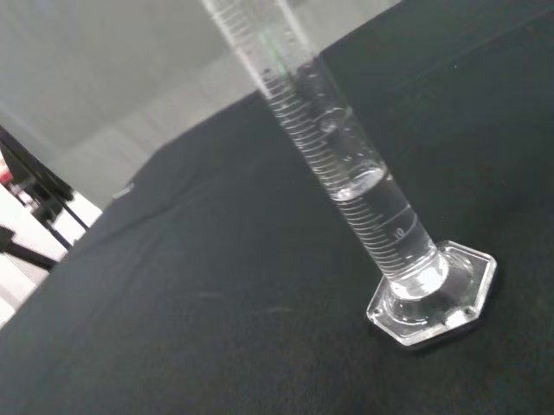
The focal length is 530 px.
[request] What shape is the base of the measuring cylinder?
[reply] The base is hexagonal.
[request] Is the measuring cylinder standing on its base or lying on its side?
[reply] Standing on its base
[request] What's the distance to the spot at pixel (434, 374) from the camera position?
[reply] 0.214 m
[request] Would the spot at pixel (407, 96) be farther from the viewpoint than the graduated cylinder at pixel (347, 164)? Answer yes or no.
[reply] Yes
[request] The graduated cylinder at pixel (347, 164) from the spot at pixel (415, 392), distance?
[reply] 0.095 m
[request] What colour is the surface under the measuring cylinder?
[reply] Black or very dark grey
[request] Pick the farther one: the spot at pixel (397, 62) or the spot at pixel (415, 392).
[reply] The spot at pixel (397, 62)
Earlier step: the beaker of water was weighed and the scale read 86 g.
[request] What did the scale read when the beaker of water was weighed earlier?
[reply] The scale read 86 g.
